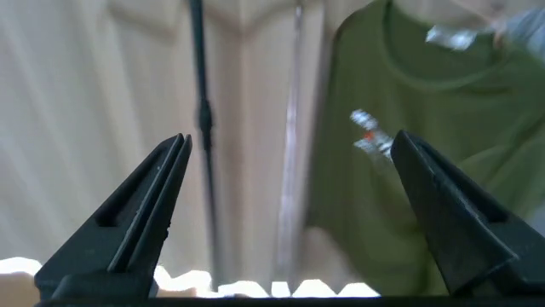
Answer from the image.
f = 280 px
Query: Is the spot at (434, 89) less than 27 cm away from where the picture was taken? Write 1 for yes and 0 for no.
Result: 0
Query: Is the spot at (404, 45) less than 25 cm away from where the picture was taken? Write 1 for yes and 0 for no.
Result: 0
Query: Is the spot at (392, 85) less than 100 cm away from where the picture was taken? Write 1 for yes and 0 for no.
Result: 1
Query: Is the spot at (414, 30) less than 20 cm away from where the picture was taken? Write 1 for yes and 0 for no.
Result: 0
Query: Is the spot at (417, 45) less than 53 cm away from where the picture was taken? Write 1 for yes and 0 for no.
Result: 1
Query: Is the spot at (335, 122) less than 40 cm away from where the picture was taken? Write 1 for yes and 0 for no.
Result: 0
